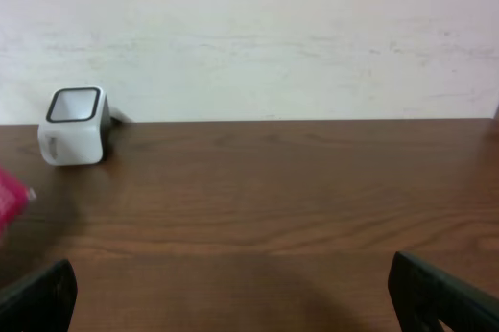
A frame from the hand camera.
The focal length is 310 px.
Q1. how much further does the gripper need to advance to be level with the small white box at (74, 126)
A1. 36.1 cm.

Q2. Is the small white box sitting left or right of the fingertips?
A2. Left.

